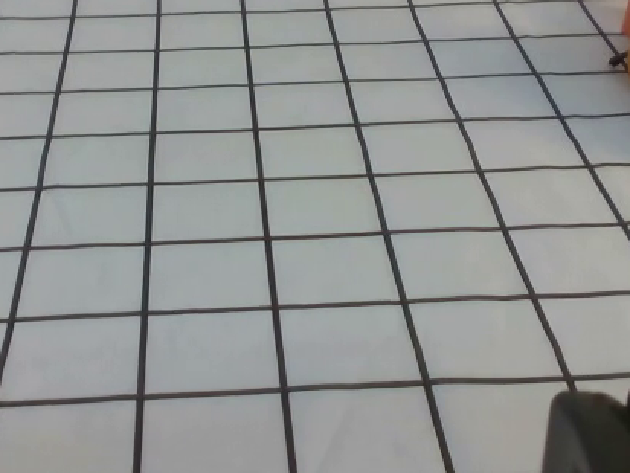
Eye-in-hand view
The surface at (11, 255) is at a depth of 430 mm.
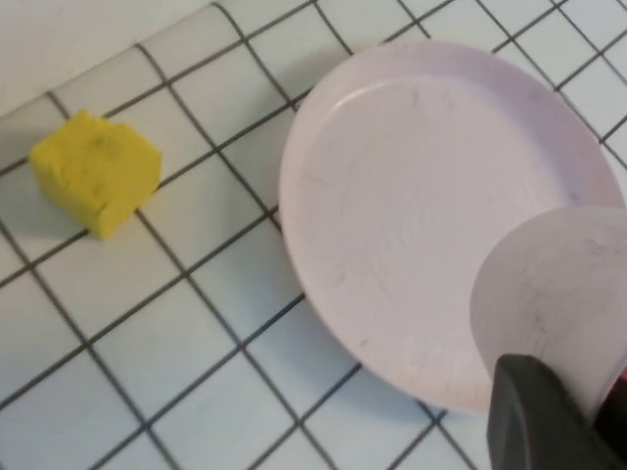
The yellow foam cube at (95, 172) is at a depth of 251 mm.
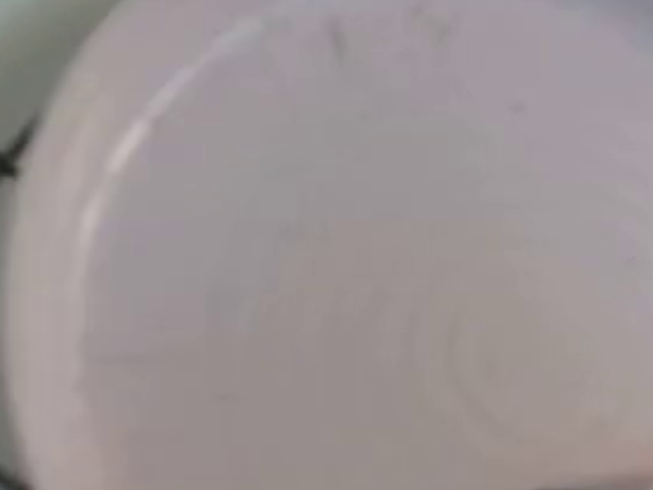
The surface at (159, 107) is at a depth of 268 mm.
